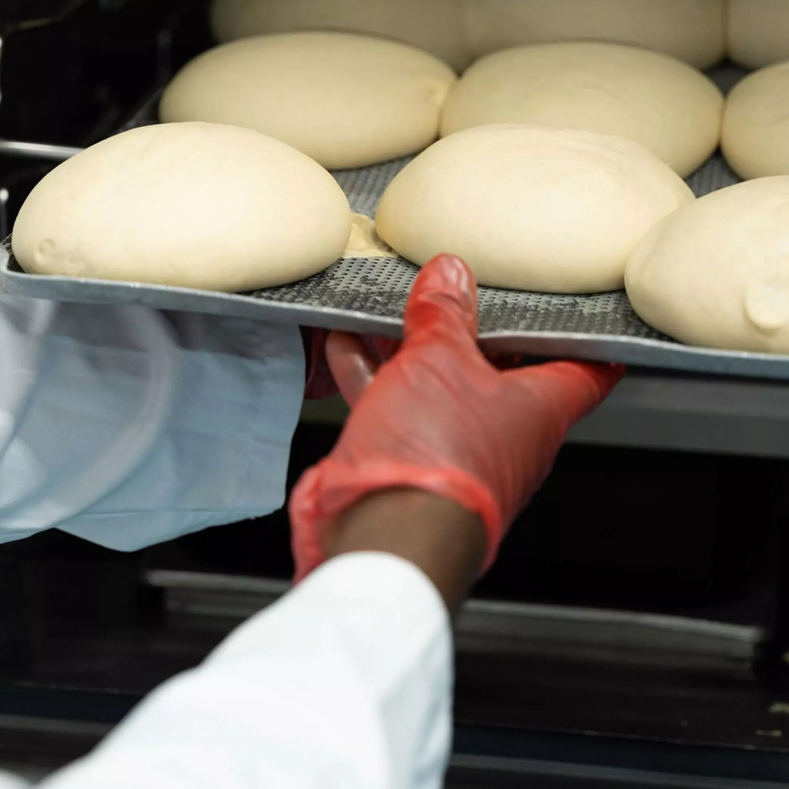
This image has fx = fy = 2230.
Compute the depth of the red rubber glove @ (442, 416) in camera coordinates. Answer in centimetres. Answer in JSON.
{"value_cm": 88.7}
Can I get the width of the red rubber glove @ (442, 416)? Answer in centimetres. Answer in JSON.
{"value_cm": 10.1}
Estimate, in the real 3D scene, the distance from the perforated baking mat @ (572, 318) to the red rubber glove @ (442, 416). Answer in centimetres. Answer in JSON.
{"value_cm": 12.4}
